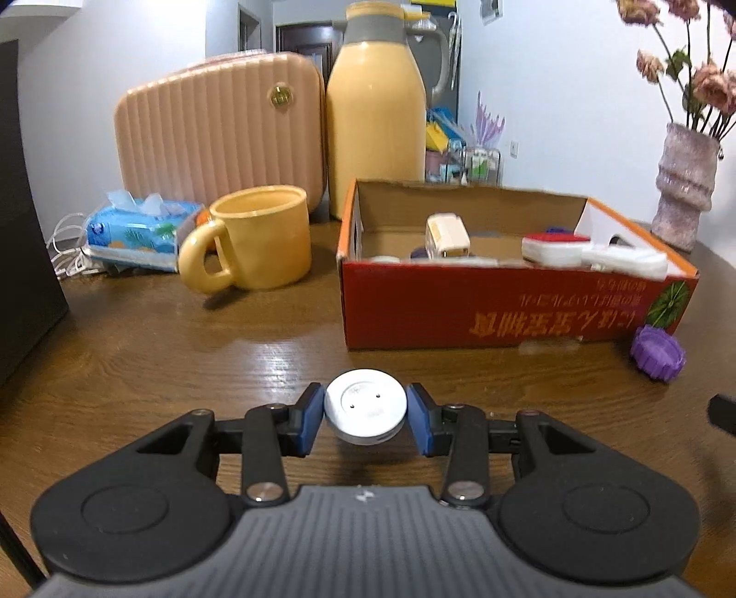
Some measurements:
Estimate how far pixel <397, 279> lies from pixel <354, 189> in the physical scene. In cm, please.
The distance is about 18.1cm.

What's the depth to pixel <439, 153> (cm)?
230.1cm from the camera.

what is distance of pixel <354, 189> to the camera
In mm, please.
348mm or so.

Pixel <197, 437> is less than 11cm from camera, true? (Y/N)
Y

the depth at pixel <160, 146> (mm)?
The depth is 366mm.

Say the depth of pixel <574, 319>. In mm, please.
Its depth is about 225mm.

